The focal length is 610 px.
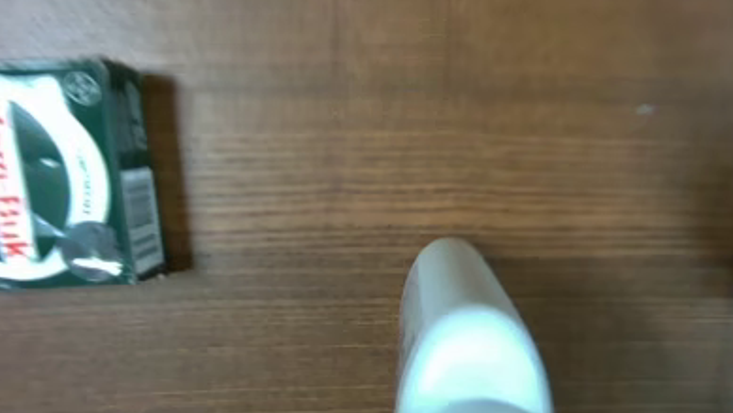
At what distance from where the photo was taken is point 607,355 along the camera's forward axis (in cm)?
20.4

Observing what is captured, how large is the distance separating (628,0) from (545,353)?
0.397 feet

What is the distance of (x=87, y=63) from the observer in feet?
0.59

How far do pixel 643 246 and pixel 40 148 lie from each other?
0.19m

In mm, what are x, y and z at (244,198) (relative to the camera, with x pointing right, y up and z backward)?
(-39, 2, -208)

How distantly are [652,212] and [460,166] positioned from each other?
68 mm

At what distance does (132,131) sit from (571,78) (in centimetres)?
13.8

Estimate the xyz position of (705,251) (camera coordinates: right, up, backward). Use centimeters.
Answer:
(11.7, -1.5, -19.7)

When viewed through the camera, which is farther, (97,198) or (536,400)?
(97,198)

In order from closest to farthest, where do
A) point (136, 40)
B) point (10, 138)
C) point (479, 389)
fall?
point (479, 389)
point (10, 138)
point (136, 40)

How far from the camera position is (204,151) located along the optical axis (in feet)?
0.68

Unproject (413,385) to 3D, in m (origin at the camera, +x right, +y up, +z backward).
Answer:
(0.009, -0.033, -0.111)

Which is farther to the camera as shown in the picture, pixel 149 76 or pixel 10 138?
pixel 149 76

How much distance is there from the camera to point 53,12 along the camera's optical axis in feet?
0.68

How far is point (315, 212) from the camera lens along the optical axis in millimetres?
206

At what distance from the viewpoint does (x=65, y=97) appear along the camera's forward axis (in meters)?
0.18

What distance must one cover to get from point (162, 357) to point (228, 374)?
2.3cm

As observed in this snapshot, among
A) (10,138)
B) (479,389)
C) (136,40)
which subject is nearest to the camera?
(479,389)

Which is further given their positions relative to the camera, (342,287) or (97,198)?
(342,287)

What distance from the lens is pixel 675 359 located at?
0.662ft

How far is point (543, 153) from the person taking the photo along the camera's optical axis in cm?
19.8

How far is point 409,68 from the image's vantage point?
0.653 ft

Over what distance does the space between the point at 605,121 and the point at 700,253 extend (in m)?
0.06
